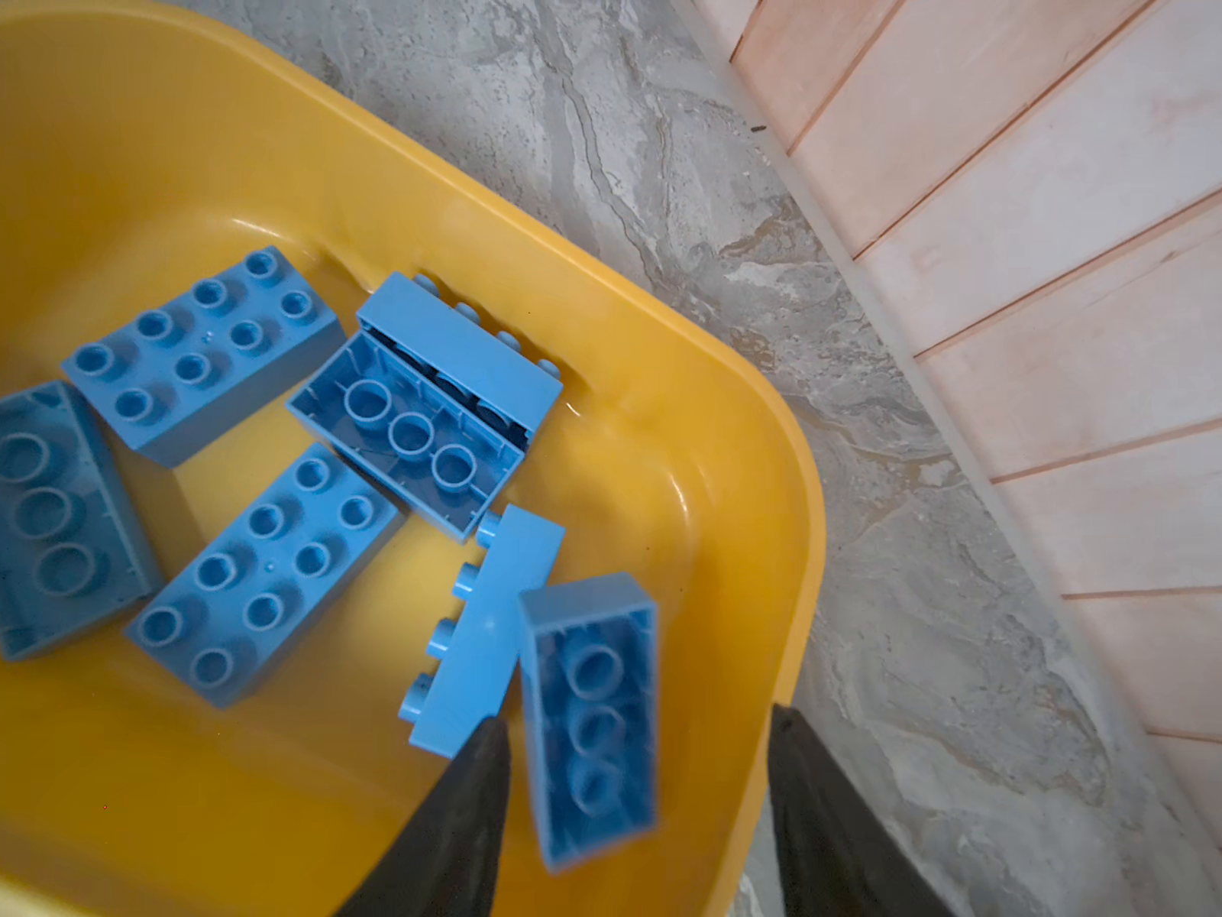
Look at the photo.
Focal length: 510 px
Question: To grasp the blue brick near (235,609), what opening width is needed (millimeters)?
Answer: Around 33 mm across.

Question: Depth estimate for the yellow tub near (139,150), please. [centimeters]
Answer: Maybe 14.8 cm.

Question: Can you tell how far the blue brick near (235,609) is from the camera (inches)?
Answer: 5.4 in.

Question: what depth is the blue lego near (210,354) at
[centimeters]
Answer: Approximately 15.0 cm.

